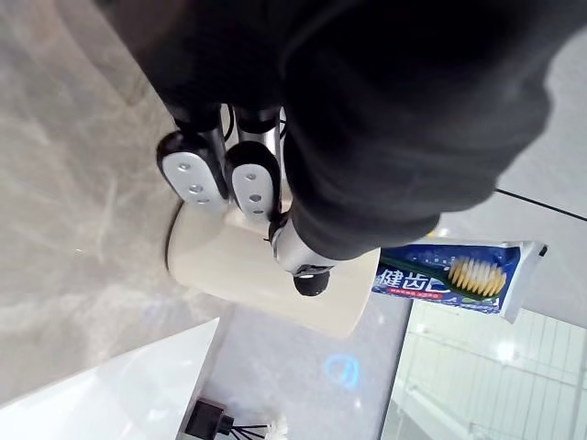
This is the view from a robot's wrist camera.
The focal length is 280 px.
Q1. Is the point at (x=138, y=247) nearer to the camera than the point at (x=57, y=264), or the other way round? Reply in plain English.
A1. The closer one is the point at (x=57, y=264).

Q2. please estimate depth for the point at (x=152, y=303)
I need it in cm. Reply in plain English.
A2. 20.2 cm from the camera.

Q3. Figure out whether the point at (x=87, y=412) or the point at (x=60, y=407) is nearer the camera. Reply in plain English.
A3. It's the point at (x=60, y=407).

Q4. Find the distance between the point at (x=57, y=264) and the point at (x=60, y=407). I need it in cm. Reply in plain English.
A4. 9.3 cm

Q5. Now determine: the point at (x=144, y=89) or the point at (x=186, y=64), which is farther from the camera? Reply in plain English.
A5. The point at (x=144, y=89), I'd say.

